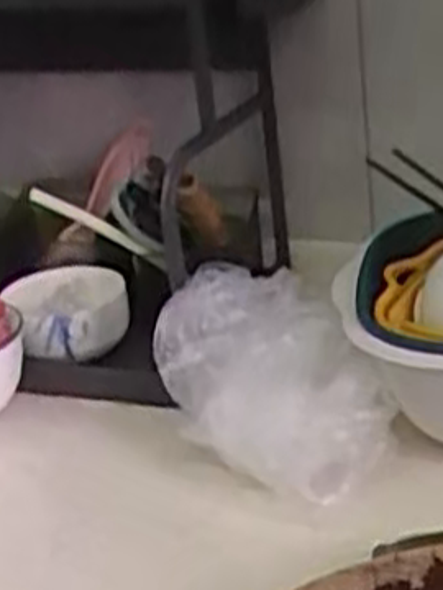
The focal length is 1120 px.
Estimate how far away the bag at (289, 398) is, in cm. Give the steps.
Opposite edges: (170, 297), (379, 459)
True size ≈ 18.3 cm
Size in pixels = √((379 − 170)² + (459 − 297)²) = 264 px
Depth = focal length × true size / size in pixels = 1120 × 18.3 / 264 = 77.6 cm
